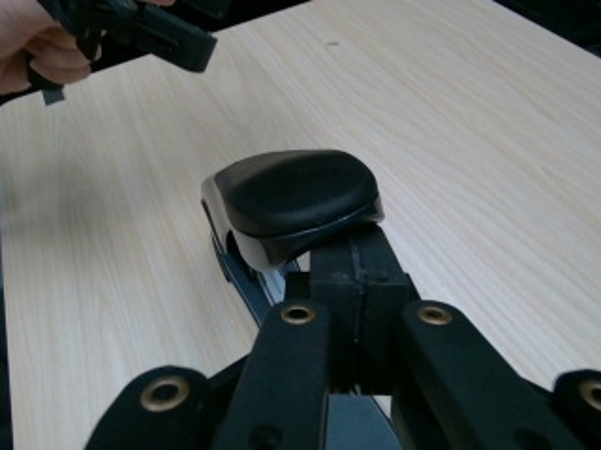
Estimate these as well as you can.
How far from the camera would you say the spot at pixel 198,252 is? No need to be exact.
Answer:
0.32 m
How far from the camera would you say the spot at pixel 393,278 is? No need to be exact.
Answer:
0.08 m
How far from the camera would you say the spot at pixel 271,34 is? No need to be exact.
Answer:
0.50 m
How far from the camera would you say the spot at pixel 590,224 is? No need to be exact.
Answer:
0.30 m
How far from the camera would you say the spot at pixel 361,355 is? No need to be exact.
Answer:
0.08 m
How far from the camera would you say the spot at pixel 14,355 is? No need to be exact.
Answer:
0.28 m
